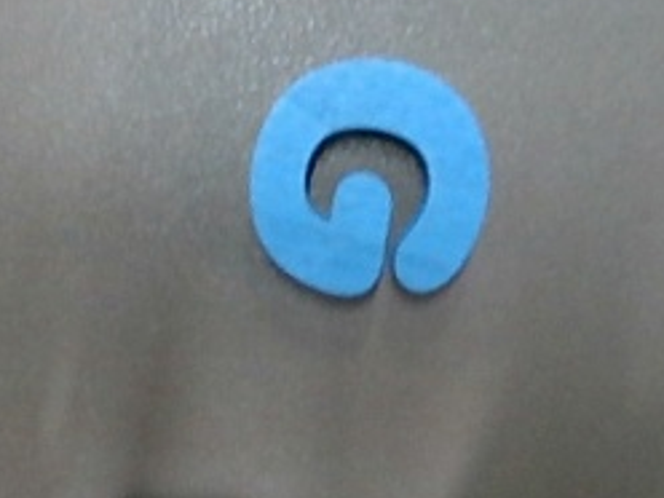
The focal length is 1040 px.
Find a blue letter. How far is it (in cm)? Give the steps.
Position in the image: (370, 95)
Opposite edges: (369, 60), (369, 290)
Size in pixels = 290 - 60 = 230 px
Actual size ~ 3.0 cm
Depth = focal length * actual size / size in pixels = 1040 * 3.0 / 230 = 13.6 cm
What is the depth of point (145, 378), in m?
0.147
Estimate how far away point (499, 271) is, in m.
0.142
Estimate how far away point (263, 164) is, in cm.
13.7
